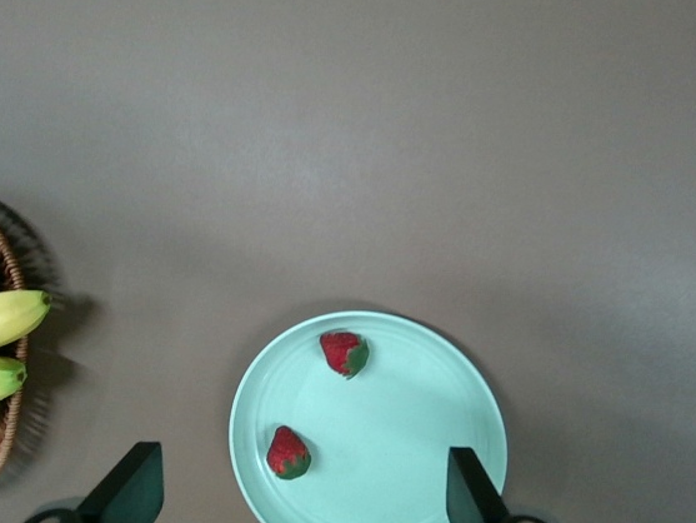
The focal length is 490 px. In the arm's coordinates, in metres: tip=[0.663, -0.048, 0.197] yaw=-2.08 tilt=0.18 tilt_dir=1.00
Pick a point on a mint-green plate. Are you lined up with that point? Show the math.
Mint-green plate: at (364, 516)
Going straight down, the gripper lands at: (368, 357)
Offset right in the image ≈ -0.007 m
Offset up in the image ≈ -0.127 m
Image right, in the arm's axes = (cos(yaw), sin(yaw)) = (cos(-2.08), sin(-2.08)) = (-0.487, -0.873)
Image up, in the arm's axes = (-sin(yaw), cos(yaw)) = (0.873, -0.487)
Move = offset right × image right + offset up × image up = -0.007 × (-0.487, -0.873) + (-0.127) × (0.873, -0.487) = (-0.107, 0.068) m
New position = tip + move = (0.663, -0.048) + (-0.107, 0.068) = (0.556, 0.020) m
Length of the move = √((-0.107)² + 0.068²) = 0.127 m
Lined up (within 0.02 m)? 0.127 ≥ 0.02, so no
